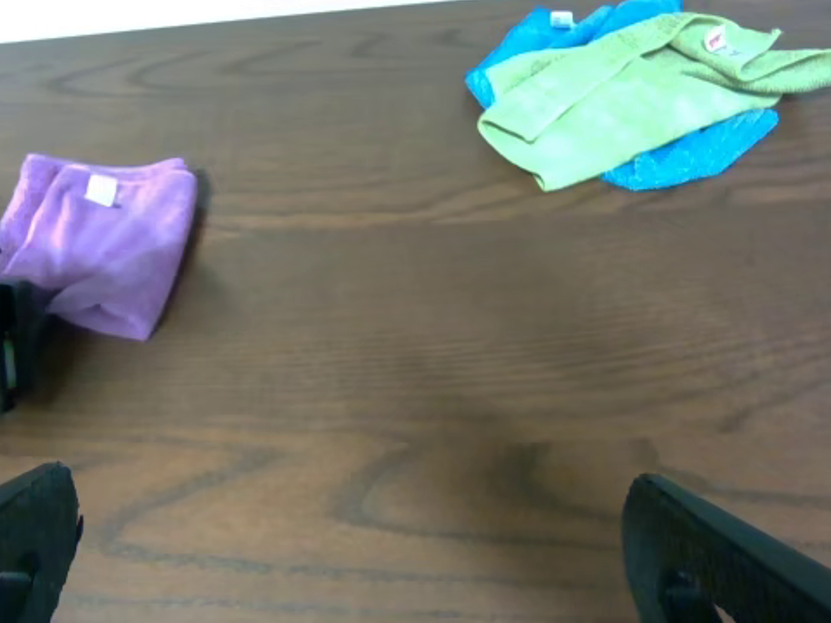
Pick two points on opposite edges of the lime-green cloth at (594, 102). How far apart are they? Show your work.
True size ~ 26.5 cm
Opposite edges: (489, 140), (776, 38)
Size in pixels = sqrt((776 - 489)**2 + (140 - 38)**2) = 305 px
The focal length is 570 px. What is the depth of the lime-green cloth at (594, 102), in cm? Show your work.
Distance = focal length * true size / size in pixels = 570 * 26.5 / 305 = 49.5 cm
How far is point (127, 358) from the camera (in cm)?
38.4
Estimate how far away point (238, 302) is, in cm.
40.3
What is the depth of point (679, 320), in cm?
36.4
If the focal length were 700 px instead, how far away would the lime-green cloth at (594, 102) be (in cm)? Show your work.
Distance = focal length * true size / size in pixels = 700 * 26.5 / 305 = 60.8 cm
